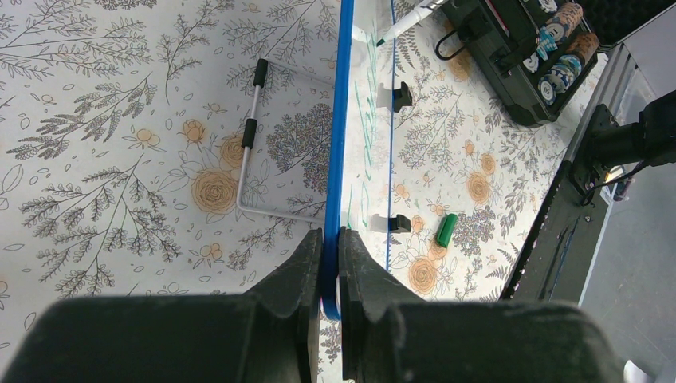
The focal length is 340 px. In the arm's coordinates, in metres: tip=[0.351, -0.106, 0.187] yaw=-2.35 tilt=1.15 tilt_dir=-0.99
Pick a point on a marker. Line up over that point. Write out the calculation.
Marker: pixel (406, 24)
Where the gripper would land: (251, 256)
Gap right in the image ≈ 0.071 m
Gap up in the image ≈ 0.160 m
Image right, in the arm's axes = (cos(yaw), sin(yaw)) = (cos(-2.35), sin(-2.35)) = (-0.703, -0.711)
Image up, in the arm's axes = (-sin(yaw), cos(yaw)) = (0.711, -0.703)
Move = gap right × image right + gap up × image up = 0.071 × (-0.703, -0.711) + 0.160 × (0.711, -0.703) = (0.064, -0.163) m
Target = tip + move = (0.351, -0.106) + (0.064, -0.163) = (0.415, -0.269) m
Distance to move = √(0.064² + (-0.163)²) = 0.175 m
Lined up already (within 0.02 m)? 0.175 ≥ 0.02, so no
